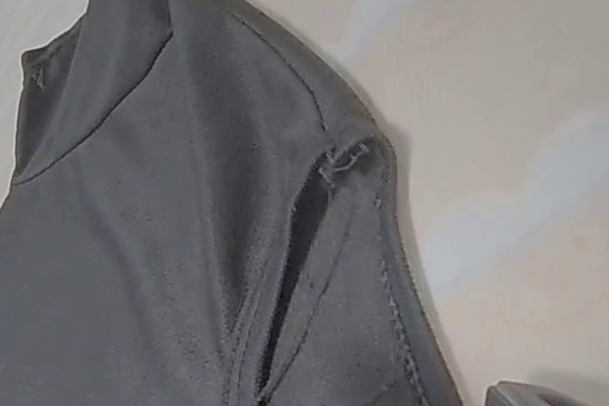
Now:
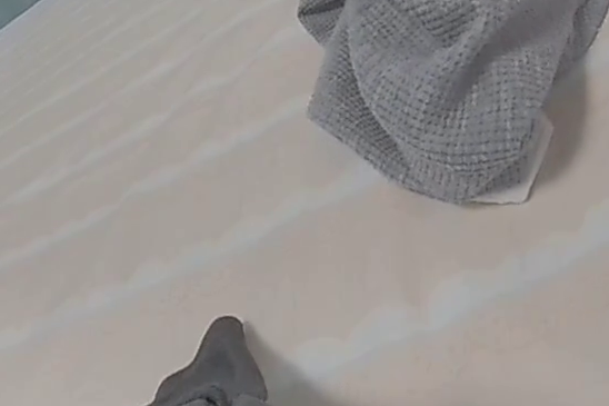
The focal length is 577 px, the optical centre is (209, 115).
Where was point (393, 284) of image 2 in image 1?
out of view
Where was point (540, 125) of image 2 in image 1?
out of view
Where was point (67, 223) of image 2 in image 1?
out of view
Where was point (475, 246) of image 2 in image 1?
out of view
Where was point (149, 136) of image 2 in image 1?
out of view
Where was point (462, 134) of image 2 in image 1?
out of view
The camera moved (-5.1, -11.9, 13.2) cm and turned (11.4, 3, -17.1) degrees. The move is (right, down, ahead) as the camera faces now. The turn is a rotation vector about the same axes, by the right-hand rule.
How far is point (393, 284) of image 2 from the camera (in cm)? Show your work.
Same point in image 1: out of view, so can't triangulate
Depth: about 19.4 cm
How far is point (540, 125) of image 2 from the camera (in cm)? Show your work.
Same point in image 1: out of view, so can't triangulate
Depth: about 19.3 cm
